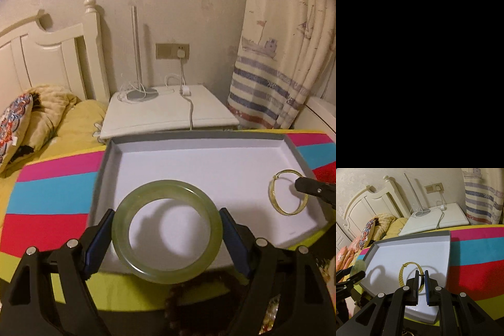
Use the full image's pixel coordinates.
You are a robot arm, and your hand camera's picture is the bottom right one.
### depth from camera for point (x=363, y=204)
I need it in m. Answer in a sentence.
Point (x=363, y=204) sits 0.759 m from the camera.

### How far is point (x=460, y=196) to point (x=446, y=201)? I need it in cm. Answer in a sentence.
The 3D distance between point (x=460, y=196) and point (x=446, y=201) comes to 16.7 cm.

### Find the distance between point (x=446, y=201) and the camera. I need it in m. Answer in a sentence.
The z-distance from the camera to point (x=446, y=201) is 0.672 m.

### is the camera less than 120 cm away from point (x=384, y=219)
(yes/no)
Yes.

